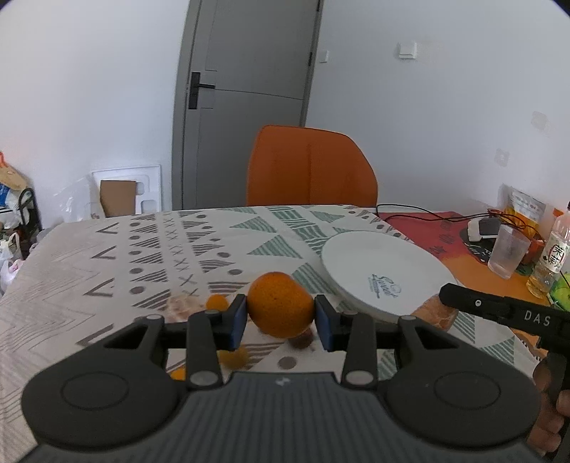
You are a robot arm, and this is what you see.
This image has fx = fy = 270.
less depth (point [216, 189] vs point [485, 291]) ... point [485, 291]
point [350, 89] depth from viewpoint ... 1.26 meters
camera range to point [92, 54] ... 0.93 meters
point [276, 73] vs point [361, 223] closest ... point [361, 223]
